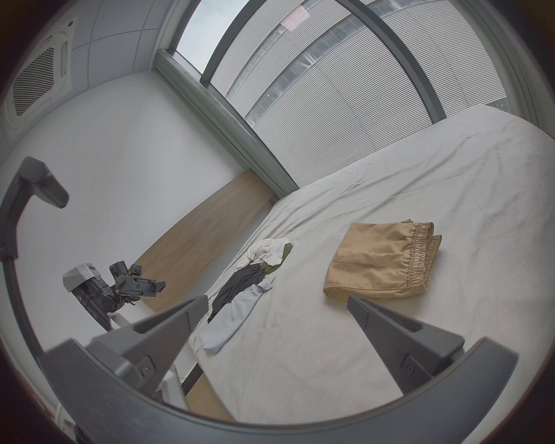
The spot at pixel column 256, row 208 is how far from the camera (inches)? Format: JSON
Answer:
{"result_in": 55.3}
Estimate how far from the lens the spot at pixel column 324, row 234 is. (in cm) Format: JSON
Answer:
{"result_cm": 57.2}
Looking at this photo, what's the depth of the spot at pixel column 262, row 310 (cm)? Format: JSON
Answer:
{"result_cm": 47.3}
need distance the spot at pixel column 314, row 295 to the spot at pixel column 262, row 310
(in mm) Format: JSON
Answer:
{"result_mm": 207}
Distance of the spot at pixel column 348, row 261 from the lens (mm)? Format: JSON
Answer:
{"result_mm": 329}
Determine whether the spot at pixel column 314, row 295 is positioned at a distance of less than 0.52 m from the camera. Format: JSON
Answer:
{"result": true}
